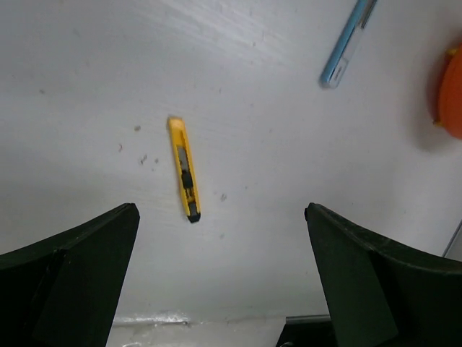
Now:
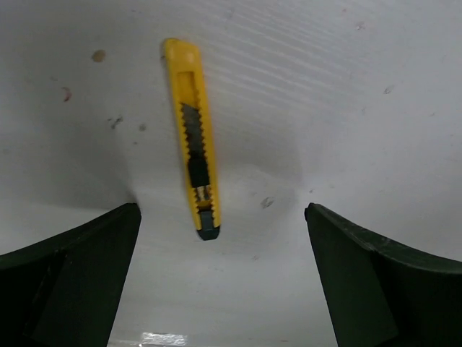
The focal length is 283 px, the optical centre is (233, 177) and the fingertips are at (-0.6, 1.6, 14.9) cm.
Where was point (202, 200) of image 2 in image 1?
[189, 197]
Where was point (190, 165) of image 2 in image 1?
[182, 177]
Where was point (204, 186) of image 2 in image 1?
[190, 188]
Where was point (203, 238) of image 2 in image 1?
[191, 221]
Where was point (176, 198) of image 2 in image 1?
[174, 199]
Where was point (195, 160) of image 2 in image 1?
[185, 174]
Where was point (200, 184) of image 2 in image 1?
[188, 186]
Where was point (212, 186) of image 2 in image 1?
[194, 188]
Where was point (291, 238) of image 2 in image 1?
[242, 217]
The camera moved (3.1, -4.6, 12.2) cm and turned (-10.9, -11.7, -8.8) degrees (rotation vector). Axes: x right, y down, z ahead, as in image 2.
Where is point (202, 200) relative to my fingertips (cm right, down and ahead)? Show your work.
In image 1: (189, 197)
Lens distortion: small
Corrected for the turn = (189, 197) rotated by (10.9, 11.7, 8.8) degrees = (249, 141)
Shift in y = 141 - 200 = -59 px
Pixels from centre = 141 - 177 = -36 px
Depth = (focal length · move down - pixels from centre · move ahead) / shift = (283 · (-4.6) - (-36) · 12.2) / (-59) = (-1301.8 - (-439.2)) / (-59) = -862.6 / (-59) = 14.6 cm
Right of the camera = (x - centre x) · depth / focal length = (202 - 233) · 14.6 / 283 = -1.6 cm
Down from the camera = (y - centre y) · depth / focal length = (200 - 177) · 14.6 / 283 = 1.2 cm
From the fingertips = (right, down, depth) - fingertips = (-1.6, 1.2, 14.6) - (-0.6, 1.6, 14.9) = (-1.0, -0.4, -0.3) cm
Is that point where the fingertips would close? yes
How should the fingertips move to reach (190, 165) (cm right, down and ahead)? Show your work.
In image 1: (182, 177)
Lens distortion: small
Corrected for the turn = (182, 177) rotated by (10.9, 11.7, 8.8) degrees = (245, 119)
Shift in x = 245 - 190 = 55 px
Pixels from centre = 245 - 233 = 12 px
Depth = (focal length · move right - pixels from centre · move ahead) / shift = (283 · 3.1 - 12 · 12.2) / 55 = (877.3 - 146.4) / 55 = 730.9 / 55 = 13.3 cm
Right of the camera = (x - centre x) · depth / focal length = (190 - 233) · 13.3 / 283 = -2.0 cm
Down from the camera = (y - centre y) · depth / focal length = (165 - 177) · 13.3 / 283 = -0.6 cm
From the fingertips = (right, down, depth) - fingertips = (-2.0, -0.6, 13.3) - (-0.6, 1.6, 14.9) = (-1.4, -2.2, -1.6) cm
Is that point where the fingertips would close? no
